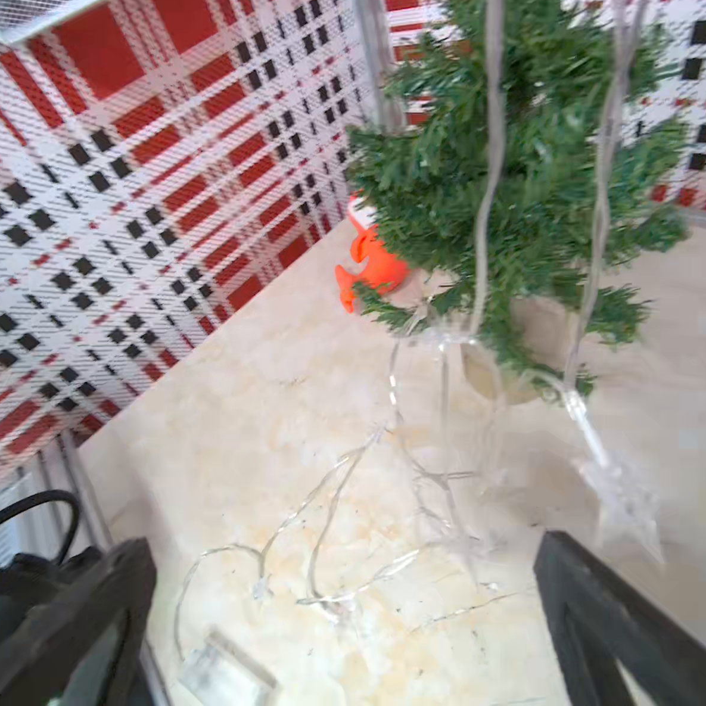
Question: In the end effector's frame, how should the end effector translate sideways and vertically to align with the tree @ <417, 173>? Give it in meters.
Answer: right: 0.047 m / up: 0.064 m

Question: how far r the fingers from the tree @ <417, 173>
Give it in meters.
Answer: 0.227 m

